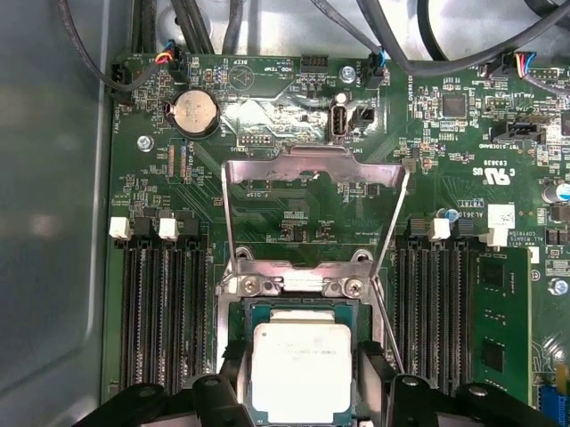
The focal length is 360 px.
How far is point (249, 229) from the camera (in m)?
0.16
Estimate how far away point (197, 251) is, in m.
0.16
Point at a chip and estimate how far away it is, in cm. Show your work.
Pixel: (454, 106)
Endpoints: (442, 105), (466, 105)
Apparent size = 466 - 442 = 24 px
Physical size: about 1.2 cm
Depth = focal length * physical size / apparent size = 360 * 1.2 / 24 = 18.0 cm
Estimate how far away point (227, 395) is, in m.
0.10
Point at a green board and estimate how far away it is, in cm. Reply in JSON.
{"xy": [305, 221], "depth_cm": 16.4}
